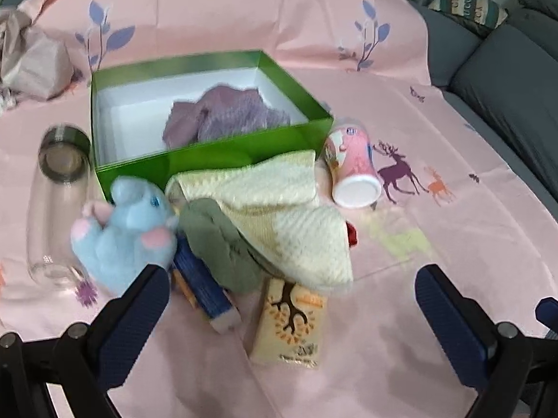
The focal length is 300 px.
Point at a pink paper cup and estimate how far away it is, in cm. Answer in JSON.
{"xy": [352, 167], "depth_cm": 32.7}
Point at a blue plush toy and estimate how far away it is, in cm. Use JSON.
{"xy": [126, 230], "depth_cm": 19.9}
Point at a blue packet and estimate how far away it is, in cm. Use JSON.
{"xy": [203, 283], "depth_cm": 19.6}
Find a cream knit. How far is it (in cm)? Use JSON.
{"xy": [290, 215], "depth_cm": 25.7}
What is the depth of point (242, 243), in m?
0.239
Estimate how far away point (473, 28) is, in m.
0.891
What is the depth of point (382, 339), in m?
0.240
